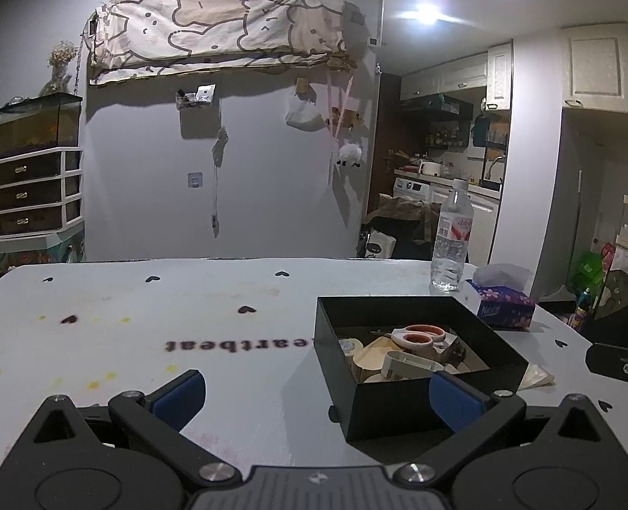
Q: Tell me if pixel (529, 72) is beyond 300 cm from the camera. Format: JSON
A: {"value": false}
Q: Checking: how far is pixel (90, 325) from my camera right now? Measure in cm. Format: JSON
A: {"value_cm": 42}
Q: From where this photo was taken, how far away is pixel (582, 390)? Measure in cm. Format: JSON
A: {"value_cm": 33}
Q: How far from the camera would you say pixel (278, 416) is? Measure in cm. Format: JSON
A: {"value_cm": 30}
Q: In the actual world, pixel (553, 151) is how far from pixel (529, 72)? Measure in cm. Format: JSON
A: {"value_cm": 55}
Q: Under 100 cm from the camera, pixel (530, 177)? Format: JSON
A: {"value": false}
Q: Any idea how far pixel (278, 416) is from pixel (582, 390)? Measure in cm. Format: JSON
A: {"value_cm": 41}
